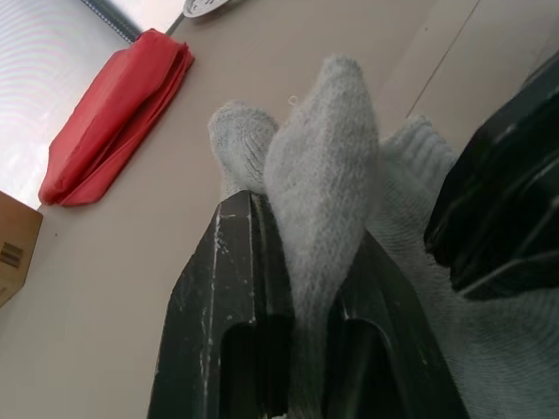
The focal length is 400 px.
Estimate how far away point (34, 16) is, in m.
0.654
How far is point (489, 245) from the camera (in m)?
0.072
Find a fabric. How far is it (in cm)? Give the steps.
Pixel: (137, 83)
Edges: (52, 203), (169, 38)
Span in pixels = √((169 − 52)² + (203 − 38)²) = 202 px
Physical span ≈ 21.1 cm
Depth = focal length × physical span / span in pixels = 400 × 21.1 / 202 = 41.8 cm
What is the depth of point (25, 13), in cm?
64.6
